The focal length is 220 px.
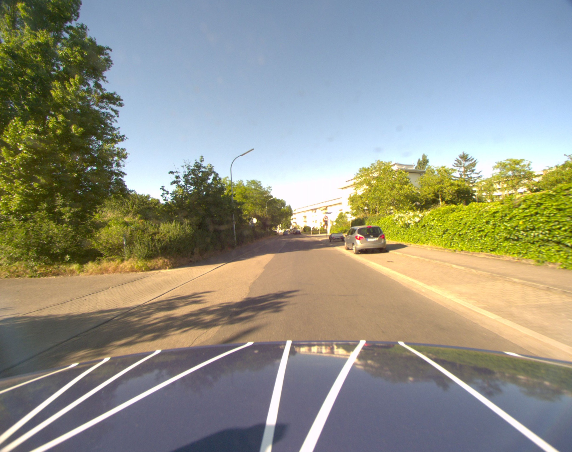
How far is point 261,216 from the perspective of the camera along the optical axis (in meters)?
41.7

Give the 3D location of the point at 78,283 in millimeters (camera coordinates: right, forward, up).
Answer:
(-7745, 8179, -2143)

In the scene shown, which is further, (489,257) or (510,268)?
(489,257)

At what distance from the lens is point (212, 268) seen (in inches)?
426

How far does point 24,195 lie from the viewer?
9.59m

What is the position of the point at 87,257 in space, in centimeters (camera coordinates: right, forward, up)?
(-972, 1073, -157)

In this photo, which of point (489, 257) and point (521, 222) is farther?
point (489, 257)

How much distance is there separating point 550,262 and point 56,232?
17.2 metres

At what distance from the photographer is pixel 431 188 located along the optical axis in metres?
46.0

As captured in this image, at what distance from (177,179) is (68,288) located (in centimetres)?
775

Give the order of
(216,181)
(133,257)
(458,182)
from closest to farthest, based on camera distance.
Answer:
(133,257) < (216,181) < (458,182)

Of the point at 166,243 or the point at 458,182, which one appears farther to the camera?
the point at 458,182

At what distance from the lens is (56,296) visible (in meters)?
6.51

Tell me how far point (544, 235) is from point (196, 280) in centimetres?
1102

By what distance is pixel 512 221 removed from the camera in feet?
22.7

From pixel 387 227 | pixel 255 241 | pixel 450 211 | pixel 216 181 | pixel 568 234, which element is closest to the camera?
pixel 568 234

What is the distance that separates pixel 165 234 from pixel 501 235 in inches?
575

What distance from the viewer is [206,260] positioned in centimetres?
1316

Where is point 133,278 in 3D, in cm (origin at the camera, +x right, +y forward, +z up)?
(-613, 876, -212)

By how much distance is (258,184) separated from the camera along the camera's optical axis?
5179 cm

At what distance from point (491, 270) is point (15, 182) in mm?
19058

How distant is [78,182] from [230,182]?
87.3 feet

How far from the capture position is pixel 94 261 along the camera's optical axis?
10.8 meters
